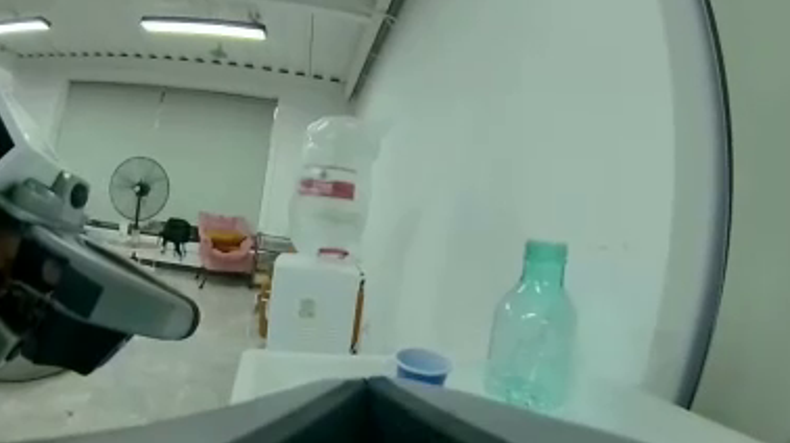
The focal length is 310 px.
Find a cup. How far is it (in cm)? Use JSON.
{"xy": [419, 366], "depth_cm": 36.6}
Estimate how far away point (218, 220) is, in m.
3.999
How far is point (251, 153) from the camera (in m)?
4.325
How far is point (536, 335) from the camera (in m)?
0.389
